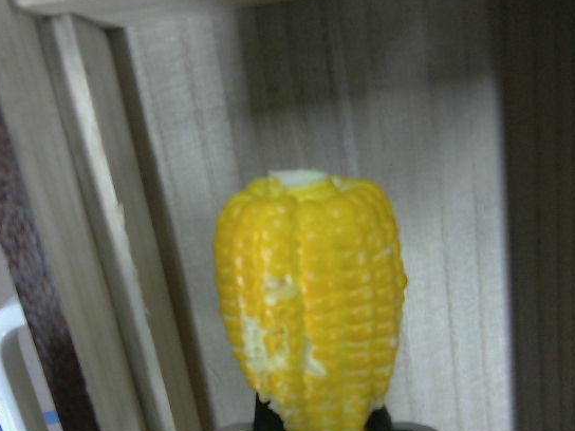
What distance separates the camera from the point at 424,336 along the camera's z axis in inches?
7.52

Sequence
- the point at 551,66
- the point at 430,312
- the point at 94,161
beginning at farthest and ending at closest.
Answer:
1. the point at 430,312
2. the point at 551,66
3. the point at 94,161

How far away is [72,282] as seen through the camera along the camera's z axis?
11.1 cm

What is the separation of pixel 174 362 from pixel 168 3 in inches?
4.34

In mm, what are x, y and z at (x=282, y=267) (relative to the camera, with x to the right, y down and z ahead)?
(-1, 11, 105)

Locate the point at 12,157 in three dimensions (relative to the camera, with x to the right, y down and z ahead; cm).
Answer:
(-5.5, -1.1, 9.6)

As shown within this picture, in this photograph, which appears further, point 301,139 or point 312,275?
point 301,139

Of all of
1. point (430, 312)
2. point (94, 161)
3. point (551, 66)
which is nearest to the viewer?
point (94, 161)

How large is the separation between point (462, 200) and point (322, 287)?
9.5 centimetres

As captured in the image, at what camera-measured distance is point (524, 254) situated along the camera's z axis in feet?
0.599

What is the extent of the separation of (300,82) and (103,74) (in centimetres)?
6.2

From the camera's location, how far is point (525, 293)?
0.186 m

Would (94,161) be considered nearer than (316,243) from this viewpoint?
No

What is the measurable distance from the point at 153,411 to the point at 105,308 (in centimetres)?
3.8

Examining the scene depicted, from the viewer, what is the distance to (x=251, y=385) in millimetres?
120

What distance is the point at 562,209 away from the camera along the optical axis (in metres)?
0.164

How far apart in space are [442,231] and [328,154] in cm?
5.2

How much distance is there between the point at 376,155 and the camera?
17.3 centimetres

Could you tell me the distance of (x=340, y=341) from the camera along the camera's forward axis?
11.0cm

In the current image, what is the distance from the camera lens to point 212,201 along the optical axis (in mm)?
169

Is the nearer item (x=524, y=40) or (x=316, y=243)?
(x=316, y=243)

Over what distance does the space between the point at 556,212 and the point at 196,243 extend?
0.406ft

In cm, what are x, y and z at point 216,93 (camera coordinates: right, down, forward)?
(-2.4, -4.0, 16.2)
